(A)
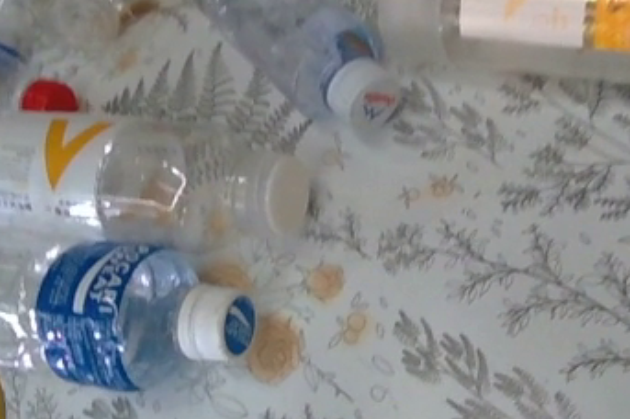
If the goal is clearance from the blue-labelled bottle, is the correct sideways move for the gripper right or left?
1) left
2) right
2
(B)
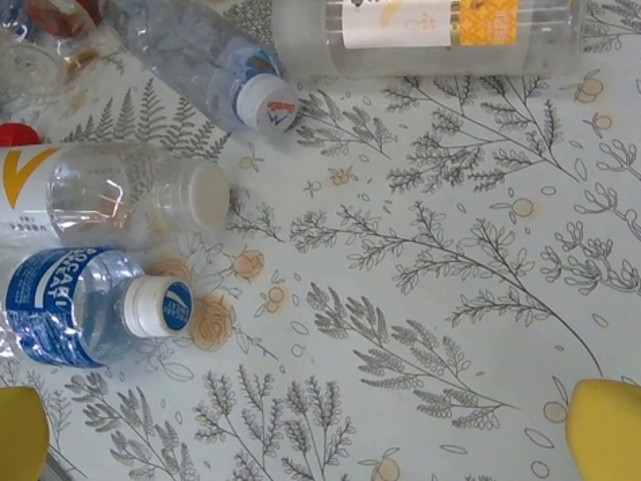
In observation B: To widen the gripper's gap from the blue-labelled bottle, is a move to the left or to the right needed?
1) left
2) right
2
